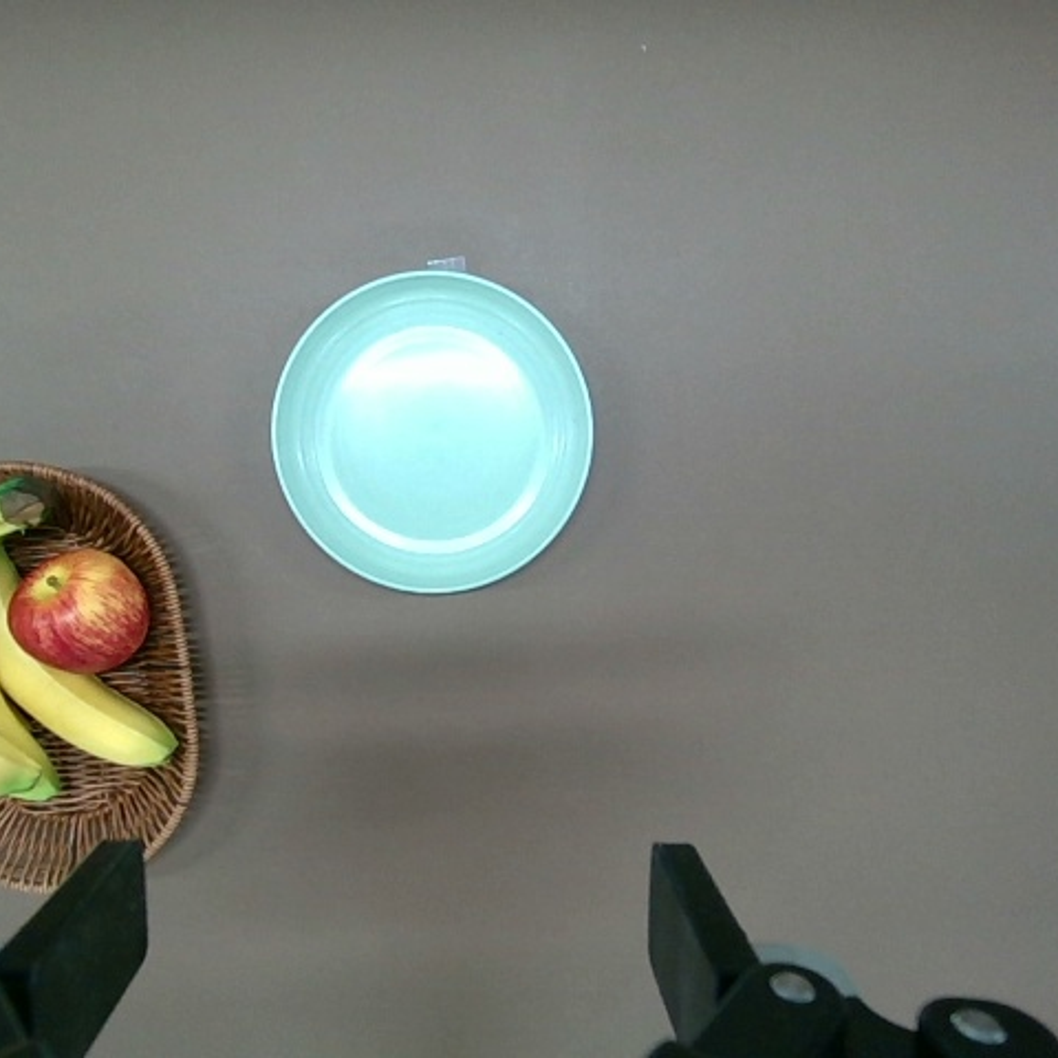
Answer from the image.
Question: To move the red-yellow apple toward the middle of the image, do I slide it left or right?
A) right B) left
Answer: A

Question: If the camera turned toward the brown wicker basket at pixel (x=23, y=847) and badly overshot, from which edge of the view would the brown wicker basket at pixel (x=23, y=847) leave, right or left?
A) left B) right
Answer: B

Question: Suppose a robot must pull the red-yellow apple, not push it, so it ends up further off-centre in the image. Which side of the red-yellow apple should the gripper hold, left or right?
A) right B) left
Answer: B

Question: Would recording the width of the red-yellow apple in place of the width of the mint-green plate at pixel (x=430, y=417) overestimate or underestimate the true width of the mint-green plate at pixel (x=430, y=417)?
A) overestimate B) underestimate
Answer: B

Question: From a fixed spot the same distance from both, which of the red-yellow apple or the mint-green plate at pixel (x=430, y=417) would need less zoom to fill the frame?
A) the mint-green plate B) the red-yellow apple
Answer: A

